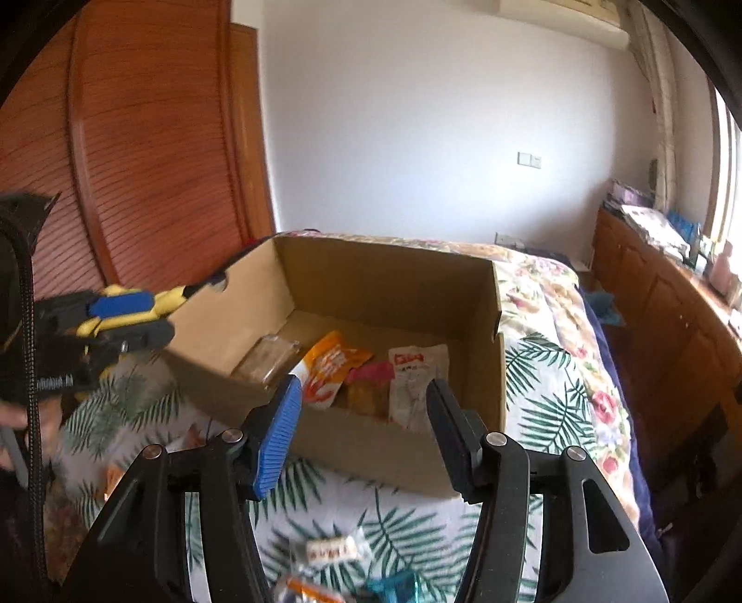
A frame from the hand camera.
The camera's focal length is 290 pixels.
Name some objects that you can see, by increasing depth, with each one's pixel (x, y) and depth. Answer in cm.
- clear plastic food package: [367, 385]; 29.7 cm
- orange snack packet: [323, 370]; 32.8 cm
- white snack packet: [414, 367]; 33.6 cm
- clear plastic food package: [271, 356]; 34.1 cm
- brown cardboard box: [380, 298]; 38.9 cm

